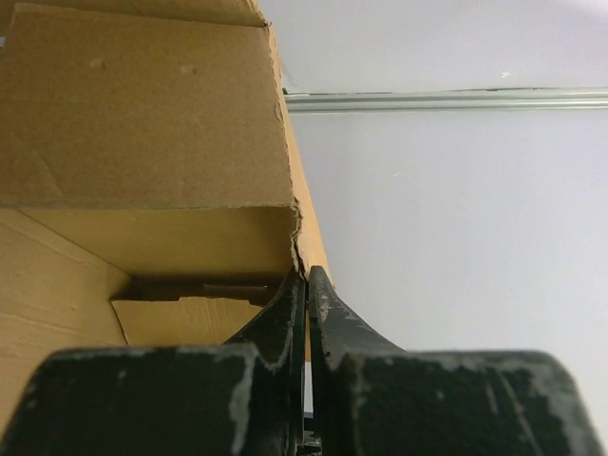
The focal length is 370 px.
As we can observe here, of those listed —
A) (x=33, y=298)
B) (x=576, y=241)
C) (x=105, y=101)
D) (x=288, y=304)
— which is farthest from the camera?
(x=576, y=241)

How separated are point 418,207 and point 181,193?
68.7cm

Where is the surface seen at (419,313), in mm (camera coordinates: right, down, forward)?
(211, 167, 712)

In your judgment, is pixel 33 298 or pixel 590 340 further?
pixel 590 340

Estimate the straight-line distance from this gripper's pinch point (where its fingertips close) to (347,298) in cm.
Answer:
60.9

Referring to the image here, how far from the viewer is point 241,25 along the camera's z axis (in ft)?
0.493

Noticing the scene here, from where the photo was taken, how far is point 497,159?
747 mm

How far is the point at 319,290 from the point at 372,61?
0.659 metres

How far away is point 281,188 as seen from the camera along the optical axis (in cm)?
12.2

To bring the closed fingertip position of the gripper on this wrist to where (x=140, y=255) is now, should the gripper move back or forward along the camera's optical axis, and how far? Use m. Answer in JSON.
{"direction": "forward", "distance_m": 0.098}

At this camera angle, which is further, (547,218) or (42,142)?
(547,218)

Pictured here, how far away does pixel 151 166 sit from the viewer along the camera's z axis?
0.121 m

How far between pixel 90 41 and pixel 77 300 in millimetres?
189

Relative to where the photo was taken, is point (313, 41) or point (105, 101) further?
point (313, 41)

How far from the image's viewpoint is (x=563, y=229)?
70.1 centimetres

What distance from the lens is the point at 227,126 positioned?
0.130 metres

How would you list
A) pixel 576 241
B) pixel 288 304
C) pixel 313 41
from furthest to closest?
pixel 576 241
pixel 313 41
pixel 288 304

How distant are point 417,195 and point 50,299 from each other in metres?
0.659

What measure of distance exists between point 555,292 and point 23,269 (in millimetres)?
784

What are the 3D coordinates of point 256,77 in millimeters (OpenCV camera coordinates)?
(-21, -57, 141)

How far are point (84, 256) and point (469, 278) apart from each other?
0.655 metres

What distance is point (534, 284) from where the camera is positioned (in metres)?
0.689

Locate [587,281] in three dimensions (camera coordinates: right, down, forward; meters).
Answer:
(0.512, 0.100, 0.676)

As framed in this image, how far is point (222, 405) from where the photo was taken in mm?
32

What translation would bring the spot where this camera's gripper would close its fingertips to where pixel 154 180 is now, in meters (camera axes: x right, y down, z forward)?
(-0.048, -0.034, -0.030)

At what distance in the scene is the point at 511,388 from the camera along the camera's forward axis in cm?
3.2

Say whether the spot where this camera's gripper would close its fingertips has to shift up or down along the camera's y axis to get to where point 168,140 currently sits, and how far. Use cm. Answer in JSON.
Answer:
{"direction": "up", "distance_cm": 4.9}
